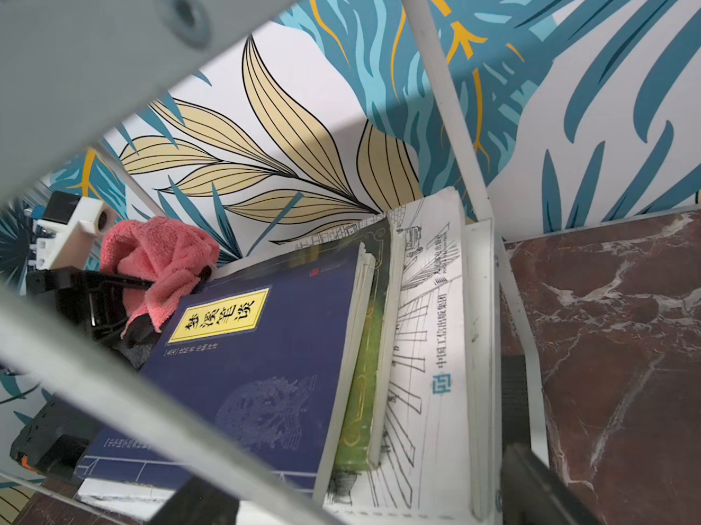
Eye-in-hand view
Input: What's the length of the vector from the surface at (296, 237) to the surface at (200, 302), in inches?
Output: 13.0
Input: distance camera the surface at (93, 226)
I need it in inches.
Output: 13.9
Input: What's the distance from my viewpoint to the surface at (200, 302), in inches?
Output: 11.7
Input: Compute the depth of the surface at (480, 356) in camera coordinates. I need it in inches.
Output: 7.3
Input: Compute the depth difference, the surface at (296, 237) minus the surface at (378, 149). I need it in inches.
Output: 5.9
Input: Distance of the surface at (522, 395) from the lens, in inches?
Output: 12.7
